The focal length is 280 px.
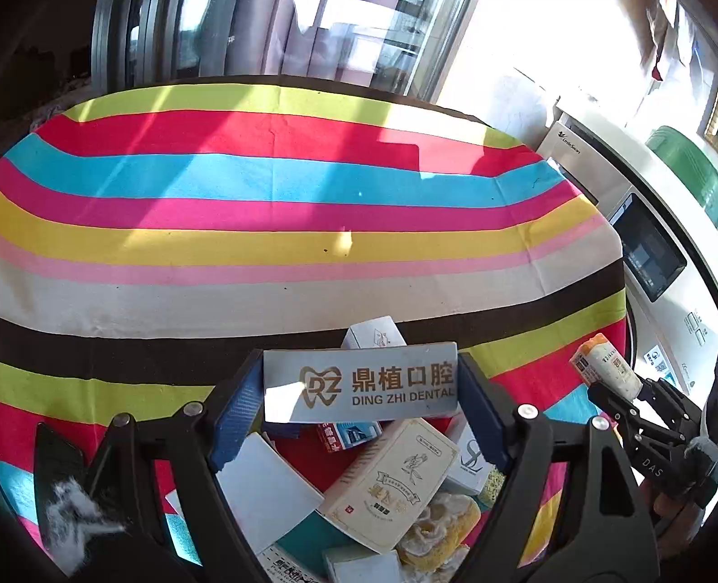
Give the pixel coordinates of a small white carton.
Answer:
(374, 334)

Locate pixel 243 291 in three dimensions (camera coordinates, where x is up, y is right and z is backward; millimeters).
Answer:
(-1, -105, -239)

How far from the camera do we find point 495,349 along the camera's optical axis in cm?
27.4

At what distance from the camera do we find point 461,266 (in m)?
0.343

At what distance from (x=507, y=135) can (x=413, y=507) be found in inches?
23.11

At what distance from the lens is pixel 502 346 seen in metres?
0.280

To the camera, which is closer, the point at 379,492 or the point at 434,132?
the point at 379,492

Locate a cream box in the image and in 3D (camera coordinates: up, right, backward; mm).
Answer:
[390, 477], at (-105, 17, -132)

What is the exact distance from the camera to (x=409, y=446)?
0.146 m

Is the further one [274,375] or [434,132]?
[434,132]

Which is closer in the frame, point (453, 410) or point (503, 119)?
point (453, 410)

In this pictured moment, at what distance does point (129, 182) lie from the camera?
22.1cm

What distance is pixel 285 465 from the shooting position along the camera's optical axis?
0.135 meters

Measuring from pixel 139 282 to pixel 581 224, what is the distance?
1.957 feet

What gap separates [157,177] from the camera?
0.239m

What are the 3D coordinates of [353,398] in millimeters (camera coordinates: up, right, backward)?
(-41, -2, -101)

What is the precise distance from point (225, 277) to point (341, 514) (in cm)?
21.6

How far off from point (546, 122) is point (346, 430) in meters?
0.699

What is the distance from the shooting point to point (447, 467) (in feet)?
0.464

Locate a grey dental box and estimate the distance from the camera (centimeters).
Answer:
(360,387), 10.2 centimeters
